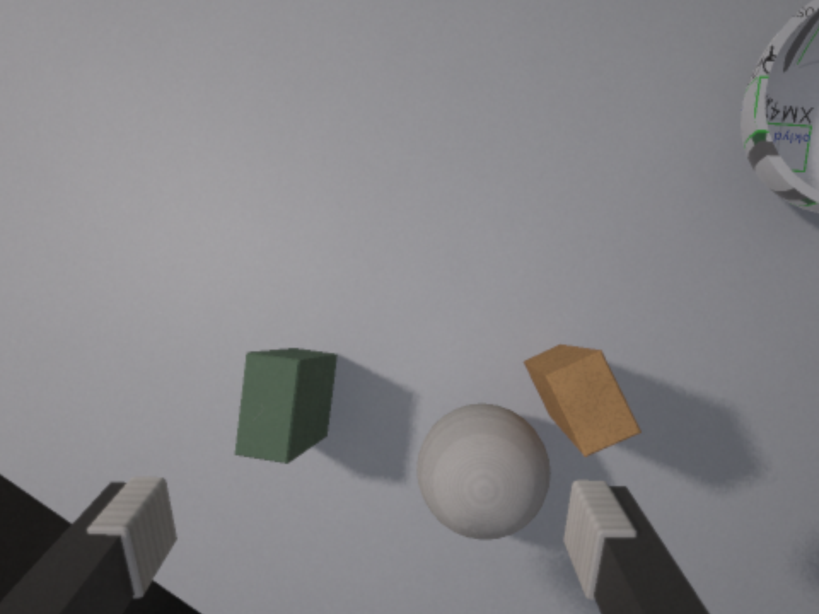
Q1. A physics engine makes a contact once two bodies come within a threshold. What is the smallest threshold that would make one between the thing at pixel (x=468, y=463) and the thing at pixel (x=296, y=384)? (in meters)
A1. About 0.050 m.

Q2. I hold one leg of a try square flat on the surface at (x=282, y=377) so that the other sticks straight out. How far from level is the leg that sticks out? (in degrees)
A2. About 90°.

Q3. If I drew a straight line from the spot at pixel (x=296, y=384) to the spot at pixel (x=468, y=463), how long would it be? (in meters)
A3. About 0.075 m.

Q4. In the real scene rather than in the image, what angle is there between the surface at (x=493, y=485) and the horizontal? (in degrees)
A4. About 9°.

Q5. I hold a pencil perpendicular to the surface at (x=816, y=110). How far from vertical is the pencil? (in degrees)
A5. About 0°.

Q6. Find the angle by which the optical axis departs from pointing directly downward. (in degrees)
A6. About 8°.

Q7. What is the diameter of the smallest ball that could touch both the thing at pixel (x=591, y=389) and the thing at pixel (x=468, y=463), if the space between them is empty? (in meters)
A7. About 0.009 m.

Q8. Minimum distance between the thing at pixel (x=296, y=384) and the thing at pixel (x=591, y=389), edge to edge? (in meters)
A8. About 0.092 m.

